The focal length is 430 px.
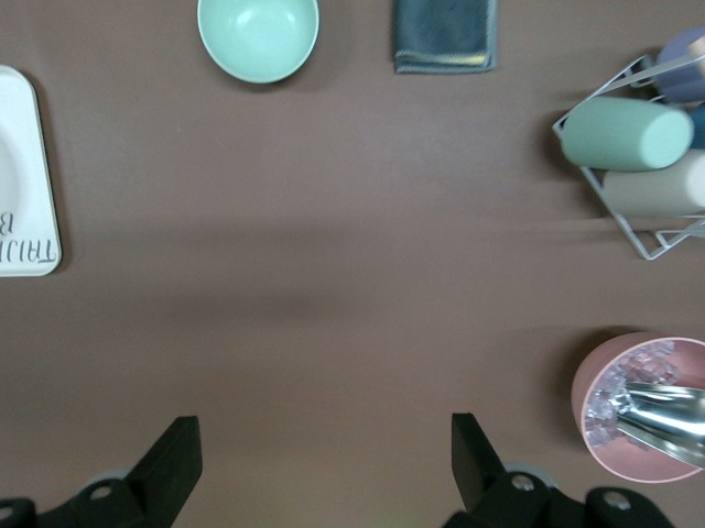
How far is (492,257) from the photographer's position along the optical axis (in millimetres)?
574

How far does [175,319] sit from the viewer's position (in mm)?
595

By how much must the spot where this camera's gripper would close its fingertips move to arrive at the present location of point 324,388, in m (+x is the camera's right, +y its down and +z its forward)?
(-0.033, 0.118, 0.449)

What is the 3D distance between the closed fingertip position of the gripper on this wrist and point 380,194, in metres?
0.427

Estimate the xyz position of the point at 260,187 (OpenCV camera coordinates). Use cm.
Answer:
(-12.4, -10.3, 55.9)

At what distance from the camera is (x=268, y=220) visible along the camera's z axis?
1.861 ft

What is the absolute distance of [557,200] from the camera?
55.9 cm

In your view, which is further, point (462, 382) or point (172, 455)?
point (462, 382)

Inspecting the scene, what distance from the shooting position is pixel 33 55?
0.530m

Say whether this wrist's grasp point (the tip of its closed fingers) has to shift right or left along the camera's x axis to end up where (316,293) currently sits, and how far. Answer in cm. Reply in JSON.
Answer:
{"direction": "left", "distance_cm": 4.2}

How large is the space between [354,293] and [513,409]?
0.290m

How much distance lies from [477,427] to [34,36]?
26.61 inches

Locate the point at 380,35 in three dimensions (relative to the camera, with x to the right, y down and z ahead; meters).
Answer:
(0.031, -0.284, 0.522)

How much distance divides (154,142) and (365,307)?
1.154ft

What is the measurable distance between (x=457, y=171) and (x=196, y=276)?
1.238ft

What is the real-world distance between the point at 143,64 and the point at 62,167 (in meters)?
0.175

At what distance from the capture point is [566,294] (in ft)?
1.911

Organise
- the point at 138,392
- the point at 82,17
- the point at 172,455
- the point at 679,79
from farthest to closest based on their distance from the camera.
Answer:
the point at 138,392 → the point at 82,17 → the point at 679,79 → the point at 172,455

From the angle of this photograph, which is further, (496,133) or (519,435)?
(519,435)

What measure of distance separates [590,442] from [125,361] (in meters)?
0.649

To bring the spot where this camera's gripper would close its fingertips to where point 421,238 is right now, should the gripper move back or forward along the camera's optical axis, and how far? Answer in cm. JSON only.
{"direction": "forward", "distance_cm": 40.6}

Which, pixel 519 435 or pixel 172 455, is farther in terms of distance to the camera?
pixel 519 435

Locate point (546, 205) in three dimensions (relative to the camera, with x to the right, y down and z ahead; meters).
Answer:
(0.253, -0.080, 0.560)

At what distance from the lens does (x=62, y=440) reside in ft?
2.079

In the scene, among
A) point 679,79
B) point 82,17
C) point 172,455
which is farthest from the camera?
point 82,17

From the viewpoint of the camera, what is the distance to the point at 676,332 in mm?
592

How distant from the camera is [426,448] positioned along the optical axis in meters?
0.629
